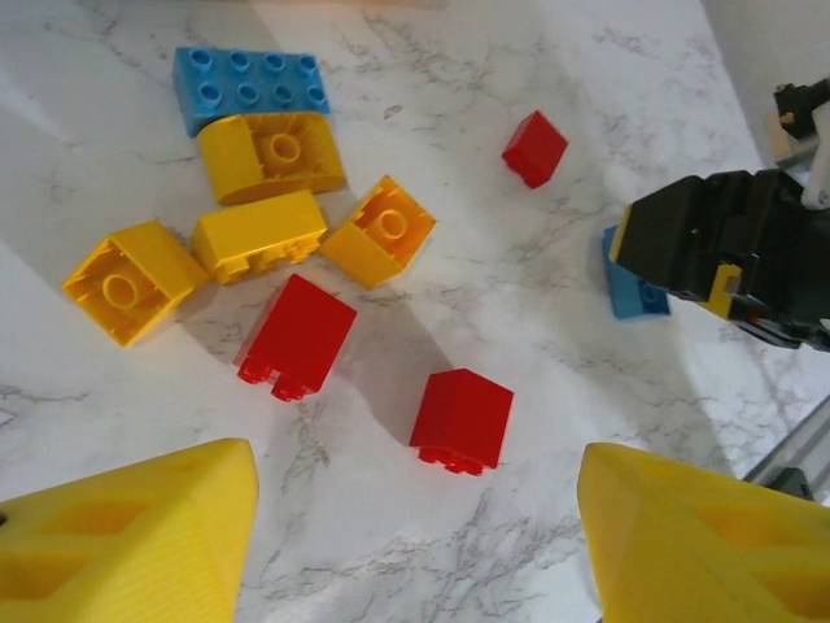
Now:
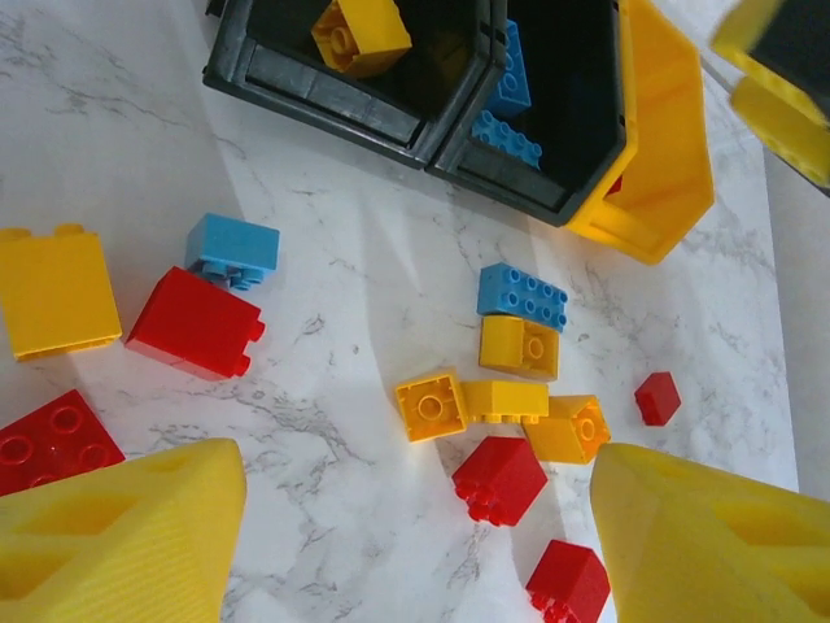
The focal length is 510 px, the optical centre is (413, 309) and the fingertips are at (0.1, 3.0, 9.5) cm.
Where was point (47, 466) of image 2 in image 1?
out of view
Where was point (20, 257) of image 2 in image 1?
out of view
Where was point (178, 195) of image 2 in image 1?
out of view
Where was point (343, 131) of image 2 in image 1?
out of view
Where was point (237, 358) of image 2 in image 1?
out of view
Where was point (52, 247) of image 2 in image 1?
out of view
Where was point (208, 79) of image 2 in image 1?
out of view
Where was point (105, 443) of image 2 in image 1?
out of view
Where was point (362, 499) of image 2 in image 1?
[86, 451]
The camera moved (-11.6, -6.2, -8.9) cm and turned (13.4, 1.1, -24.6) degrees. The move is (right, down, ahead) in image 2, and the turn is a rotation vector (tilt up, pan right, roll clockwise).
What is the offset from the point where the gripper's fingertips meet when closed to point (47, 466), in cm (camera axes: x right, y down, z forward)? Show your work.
In image 1: out of view, so can't triangulate
Depth ≈ 16.9 cm
Right of the camera ≈ -12.3 cm
Down from the camera ≈ 5.3 cm
From the fingertips = (right, down, depth) − fingertips = (-12.3, 5.3, 16.9) − (0.1, 3.0, 9.5) = (-12.4, 2.3, 7.4) cm
Would the fingertips close on that exact spot? no
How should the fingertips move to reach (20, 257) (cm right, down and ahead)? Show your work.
In image 1: out of view, so can't triangulate
Depth ≈ 16.7 cm
Right of the camera ≈ -13.1 cm
Down from the camera ≈ -1.7 cm
From the fingertips = (right, down, depth) − fingertips = (-13.1, -1.7, 16.7) − (0.1, 3.0, 9.5) = (-13.2, -4.7, 7.2) cm
Would the fingertips close on that exact spot? no
